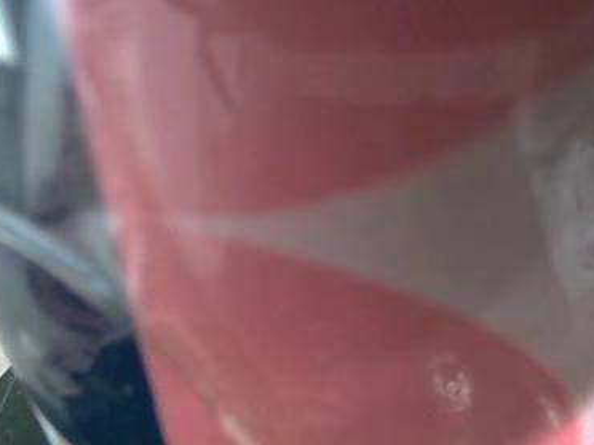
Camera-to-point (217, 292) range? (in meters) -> 0.045 m.
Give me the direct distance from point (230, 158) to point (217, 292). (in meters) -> 0.010 m.
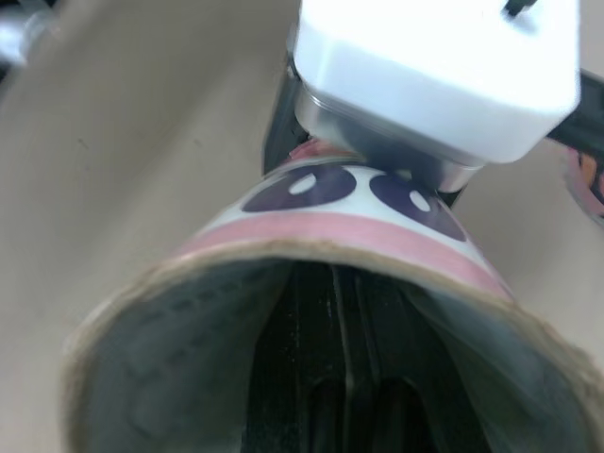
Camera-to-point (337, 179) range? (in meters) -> 0.060 m.
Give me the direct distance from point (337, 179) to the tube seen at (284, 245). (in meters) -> 0.017 m.
